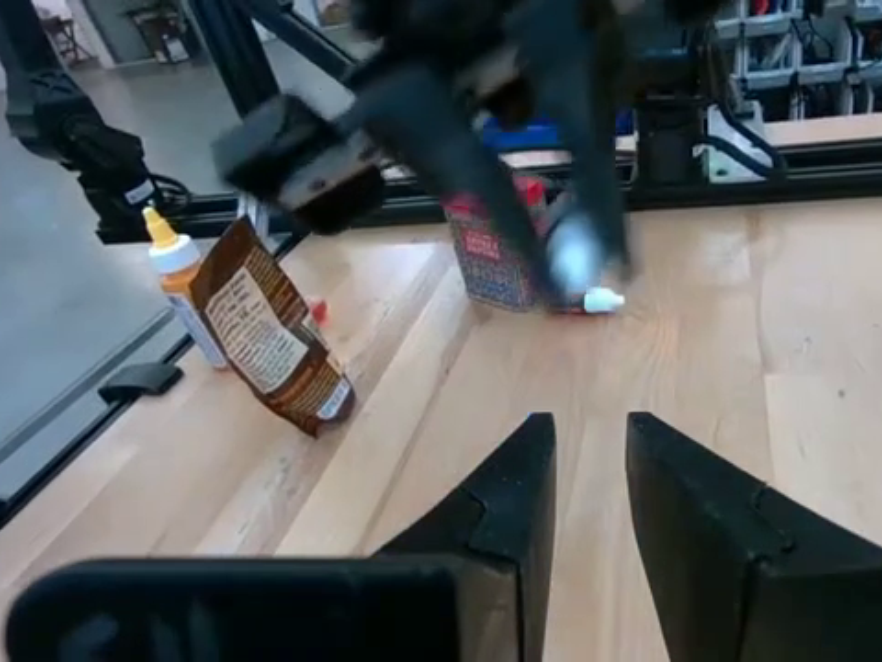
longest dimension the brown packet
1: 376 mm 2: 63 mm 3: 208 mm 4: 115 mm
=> 4
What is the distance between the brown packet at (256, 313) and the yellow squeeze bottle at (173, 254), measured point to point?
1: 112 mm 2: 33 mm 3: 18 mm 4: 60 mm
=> 1
